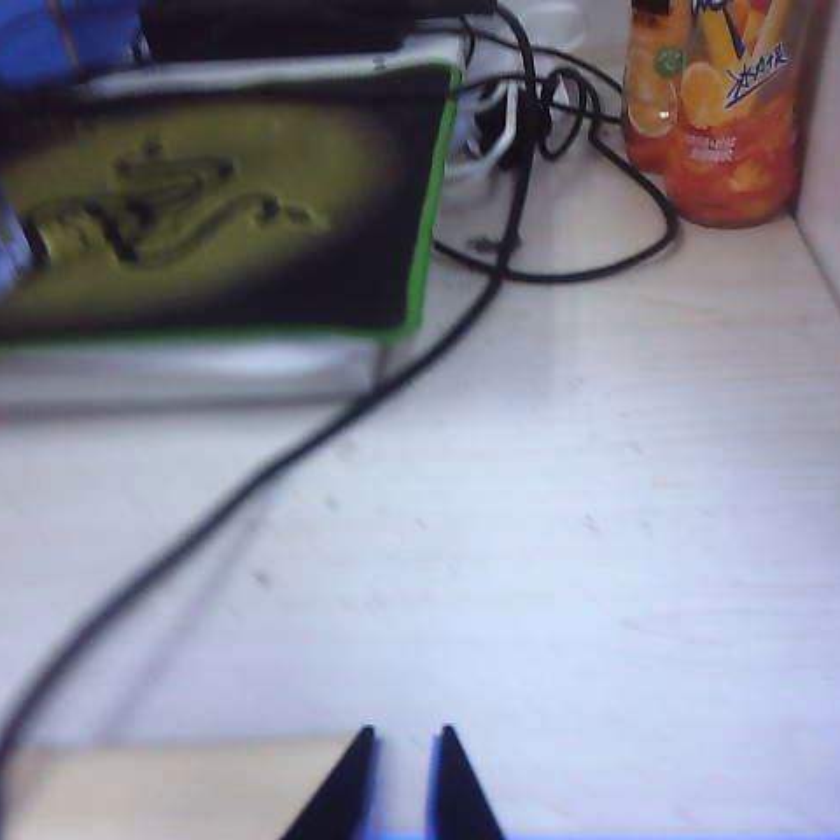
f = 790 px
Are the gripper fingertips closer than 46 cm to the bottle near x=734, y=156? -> yes
